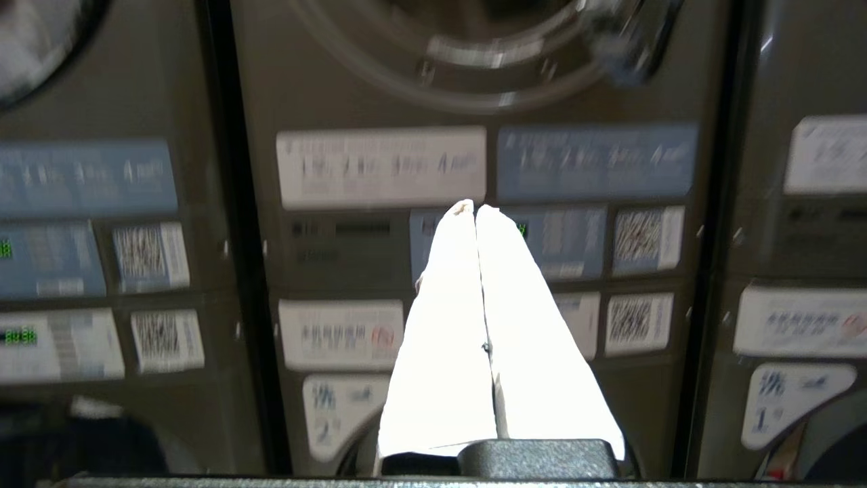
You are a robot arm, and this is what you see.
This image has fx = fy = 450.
* **width across the QR-code sticker near (166, 336):** 97 mm.
* **the QR-code sticker near (166, 336) camera distance:** 683 mm.
